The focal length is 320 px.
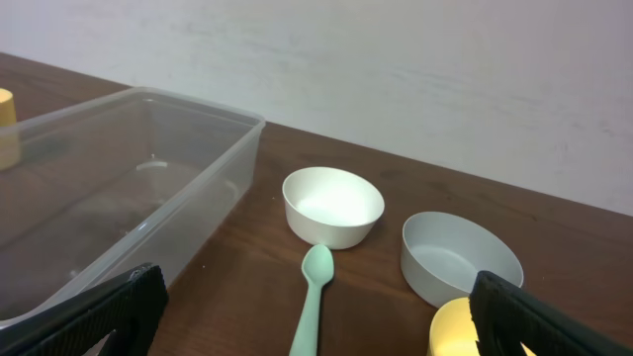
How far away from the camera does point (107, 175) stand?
0.380m

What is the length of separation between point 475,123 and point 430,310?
338mm

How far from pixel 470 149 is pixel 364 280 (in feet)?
1.108

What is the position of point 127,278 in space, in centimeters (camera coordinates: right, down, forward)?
(-4.9, 2.7, 8.4)

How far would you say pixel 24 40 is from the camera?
2.294ft

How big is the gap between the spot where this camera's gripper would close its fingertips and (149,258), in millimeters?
174

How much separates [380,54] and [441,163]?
0.217m

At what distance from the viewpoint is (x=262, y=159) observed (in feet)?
1.646

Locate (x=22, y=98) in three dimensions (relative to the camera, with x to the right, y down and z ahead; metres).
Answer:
(-0.503, -0.135, 0.548)

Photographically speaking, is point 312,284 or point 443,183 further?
point 443,183

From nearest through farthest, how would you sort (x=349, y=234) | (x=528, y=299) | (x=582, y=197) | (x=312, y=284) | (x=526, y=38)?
(x=528, y=299) → (x=312, y=284) → (x=349, y=234) → (x=526, y=38) → (x=582, y=197)

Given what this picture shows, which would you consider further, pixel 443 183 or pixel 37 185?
pixel 443 183

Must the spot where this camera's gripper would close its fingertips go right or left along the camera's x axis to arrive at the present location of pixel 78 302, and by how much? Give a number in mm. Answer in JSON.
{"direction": "left", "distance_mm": 52}

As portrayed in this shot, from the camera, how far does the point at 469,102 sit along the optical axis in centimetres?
50.8

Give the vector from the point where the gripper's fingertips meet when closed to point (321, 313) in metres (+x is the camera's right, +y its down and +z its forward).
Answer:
(0.008, 0.088, 0.192)

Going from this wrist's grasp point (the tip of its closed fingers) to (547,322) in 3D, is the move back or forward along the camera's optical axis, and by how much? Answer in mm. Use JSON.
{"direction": "back", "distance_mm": 30}

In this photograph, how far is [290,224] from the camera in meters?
0.365

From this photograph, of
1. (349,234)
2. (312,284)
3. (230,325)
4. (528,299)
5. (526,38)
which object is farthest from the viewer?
(526,38)

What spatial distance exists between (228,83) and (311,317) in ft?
1.560

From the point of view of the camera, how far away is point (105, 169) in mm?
377

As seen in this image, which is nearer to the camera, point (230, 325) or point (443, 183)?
point (230, 325)

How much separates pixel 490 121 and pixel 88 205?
0.569 metres

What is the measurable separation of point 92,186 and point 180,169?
4.12 inches

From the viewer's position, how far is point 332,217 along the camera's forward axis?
1.326 feet

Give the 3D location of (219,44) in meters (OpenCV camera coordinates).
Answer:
(-0.171, -0.241, 0.579)

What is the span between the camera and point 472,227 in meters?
0.360

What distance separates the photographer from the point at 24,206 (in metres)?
0.299
